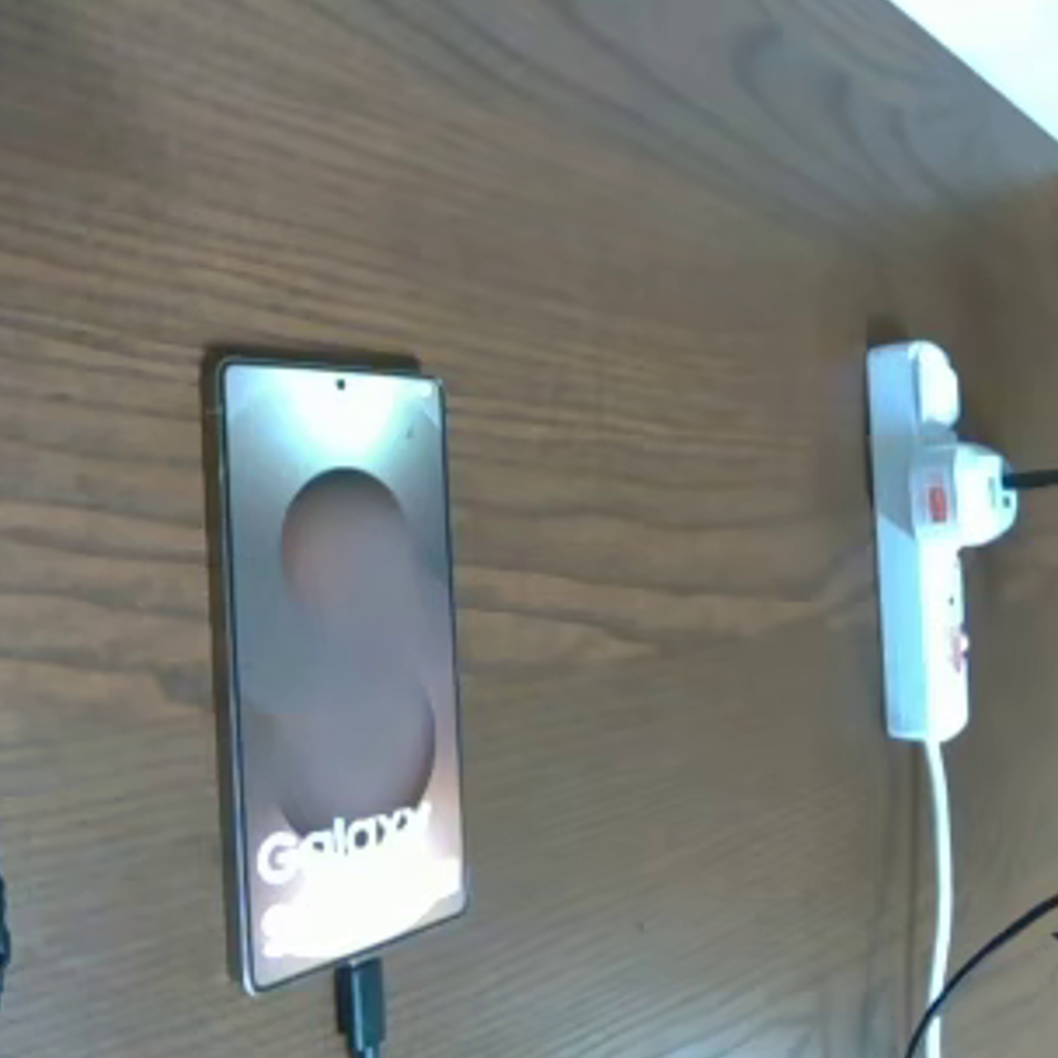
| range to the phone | 12.2 inches. |
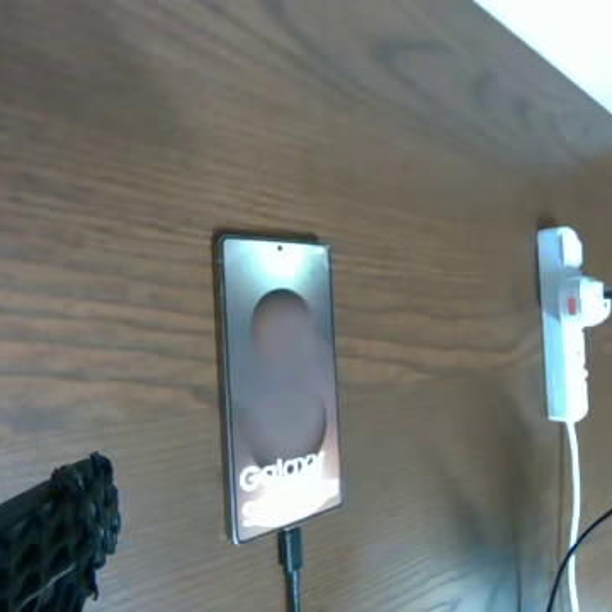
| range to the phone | 12.2 inches. |
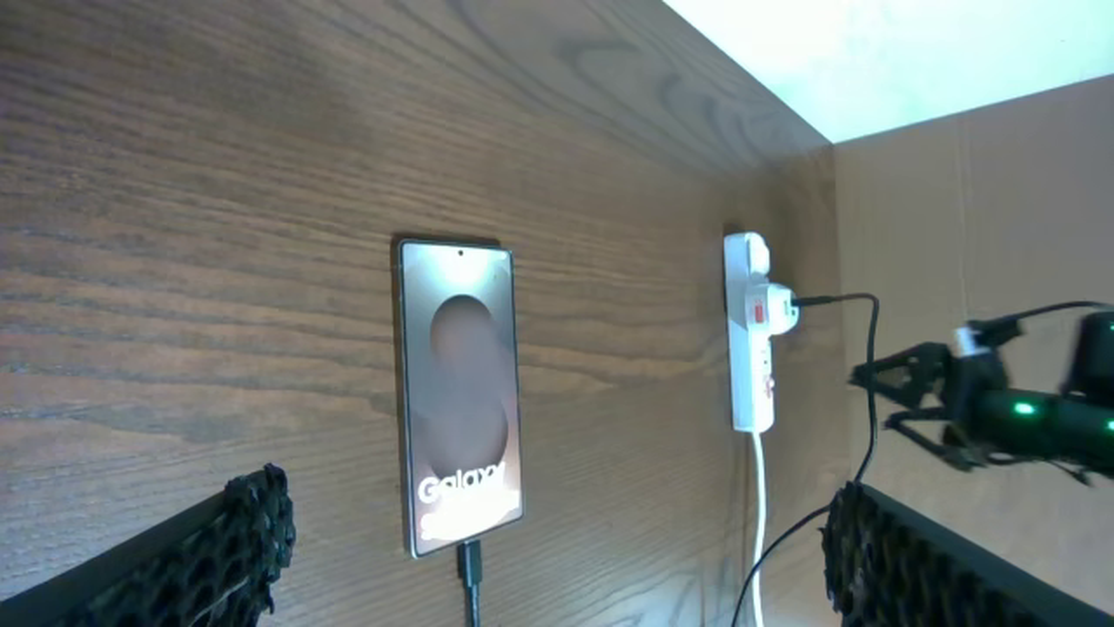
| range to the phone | 12.2 inches. |
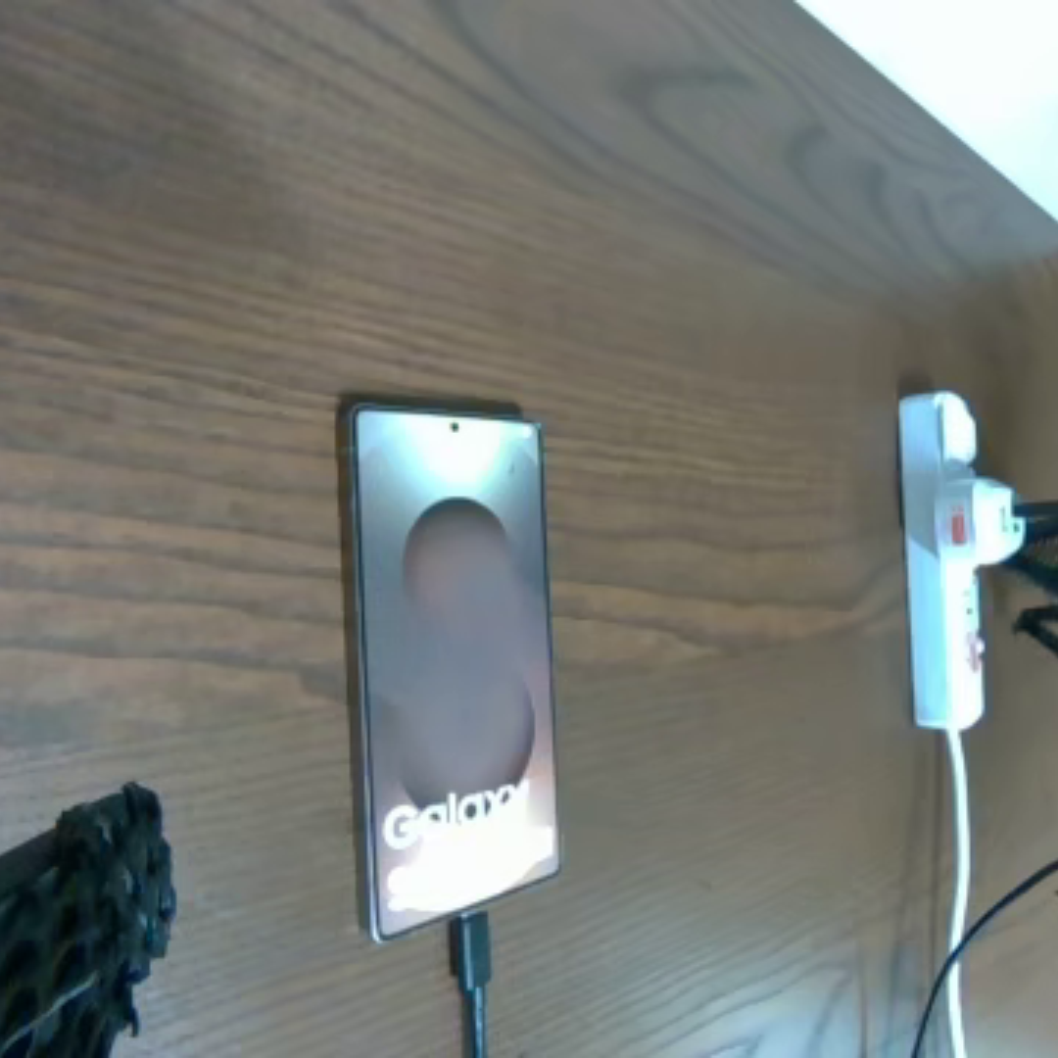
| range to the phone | 12.2 inches. |
